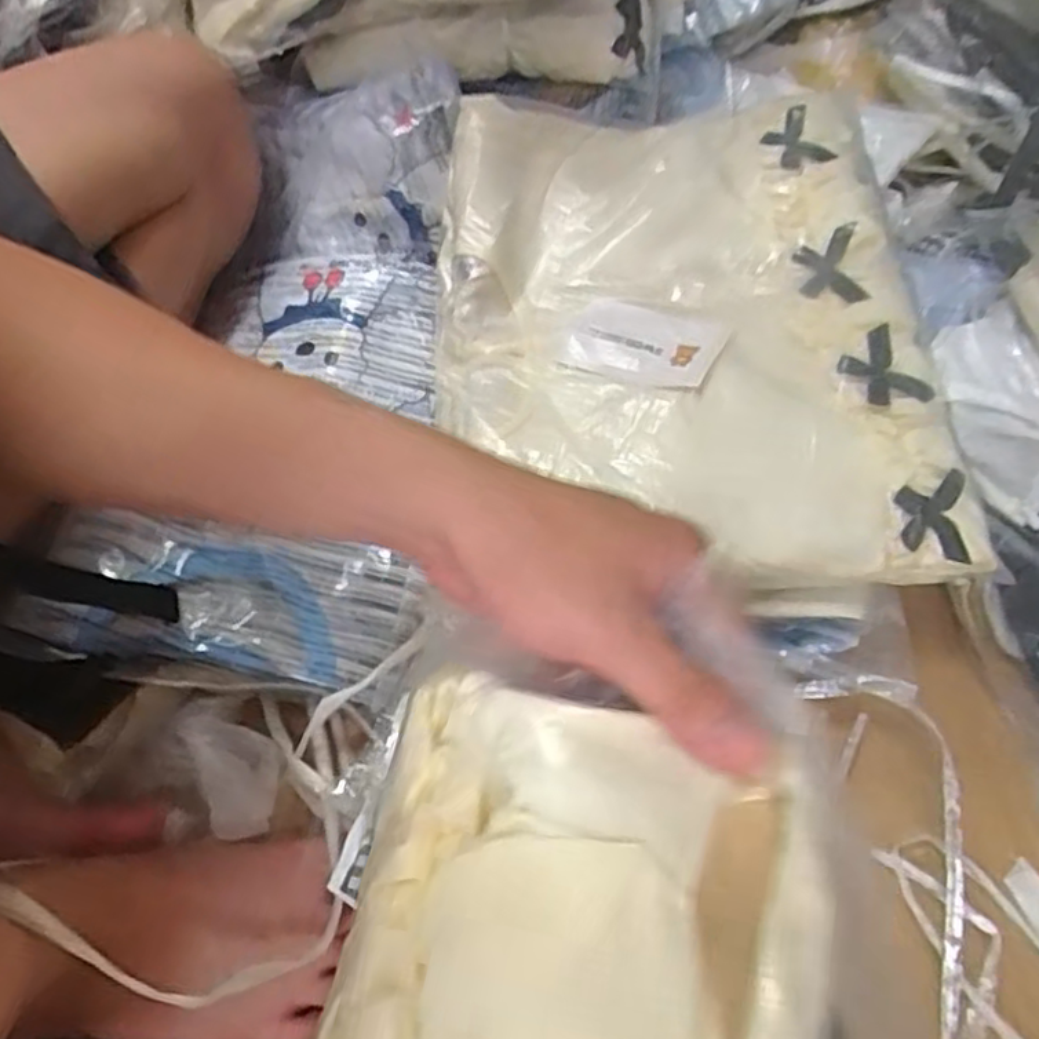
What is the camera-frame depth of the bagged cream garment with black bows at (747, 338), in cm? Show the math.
Opposite edges: (435, 400), (944, 400)
True size across the line of sight ≈ 27.4 cm
Apparent size = 944 - 435 = 509 px
Focal length ≈ 860 px
Distance = focal length × true size / apparent size = 860 × 27.4 / 509 = 46.3 cm
